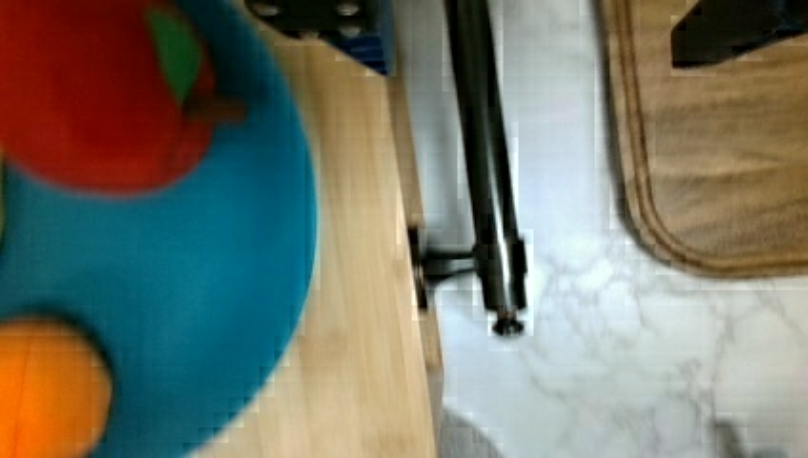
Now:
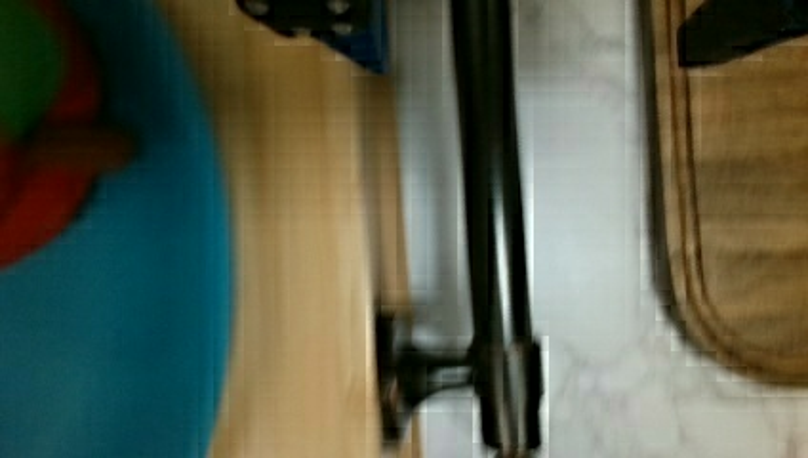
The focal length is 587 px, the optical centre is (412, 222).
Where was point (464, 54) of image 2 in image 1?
[458, 38]
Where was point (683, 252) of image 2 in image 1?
[636, 181]
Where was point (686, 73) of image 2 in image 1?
[632, 47]
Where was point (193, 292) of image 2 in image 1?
[293, 200]
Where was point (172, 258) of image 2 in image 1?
[277, 180]
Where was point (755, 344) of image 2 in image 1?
[693, 247]
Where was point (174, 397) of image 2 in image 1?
[284, 268]
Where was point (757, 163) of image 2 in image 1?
[688, 108]
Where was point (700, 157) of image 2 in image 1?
[646, 109]
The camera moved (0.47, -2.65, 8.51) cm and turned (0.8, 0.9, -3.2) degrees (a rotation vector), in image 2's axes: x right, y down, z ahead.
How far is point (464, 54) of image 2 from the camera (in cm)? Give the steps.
Same point in image 1: (458, 38)
Lens distortion: small
With the camera's turn undone = (458, 38) rotated by (-0.8, -0.9, 3.2) degrees = (458, 50)
Parallax in x = 458 − 464 = -6 px, too small to triangulate
Depth by eye ≈ 20.5 cm
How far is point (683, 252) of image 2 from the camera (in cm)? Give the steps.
Same point in image 1: (636, 181)
Lens distortion: small
With the camera's turn undone = (636, 181) rotated by (-0.8, -0.9, 3.2) degrees = (627, 202)
Parallax in x = 627 − 683 = -56 px
Pixels from centre = 627 − 412 = 215 px
Depth = (focal length × move right − pixels from centre × move ahead) ÷ parallax = (587 × 0.47 − 215 × 8.51) ÷ (-56) = (275.89 − 1829.65) ÷ (-56) = -1553.76 ÷ (-56) = 27.7 cm
